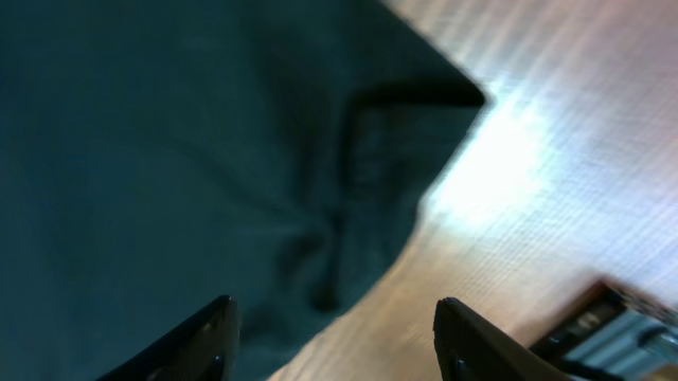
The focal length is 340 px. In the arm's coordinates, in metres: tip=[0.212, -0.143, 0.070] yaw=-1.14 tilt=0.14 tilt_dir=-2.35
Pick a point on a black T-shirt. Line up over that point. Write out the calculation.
Black T-shirt: pixel (234, 130)
Where the gripper would land: (328, 173)
Error right in the picture ≈ -0.041 m
Error up in the picture ≈ 0.022 m
Picture right, in the arm's axes = (cos(yaw), sin(yaw)) = (cos(-1.14), sin(-1.14)) = (0.418, -0.909)
Picture up, in the arm's axes = (-sin(yaw), cos(yaw)) = (0.909, 0.418)
Move = error right * picture right + error up * picture up = -0.041 * (0.418, -0.909) + 0.022 * (0.909, 0.418) = (0.003, 0.046) m
New position = tip + move = (0.212, -0.143) + (0.003, 0.046) = (0.215, -0.097) m
Length of the move = sqrt(0.003^2 + 0.046^2) = 0.046 m
Already lined up (within 0.02 m)? 0.046 >= 0.02, so no
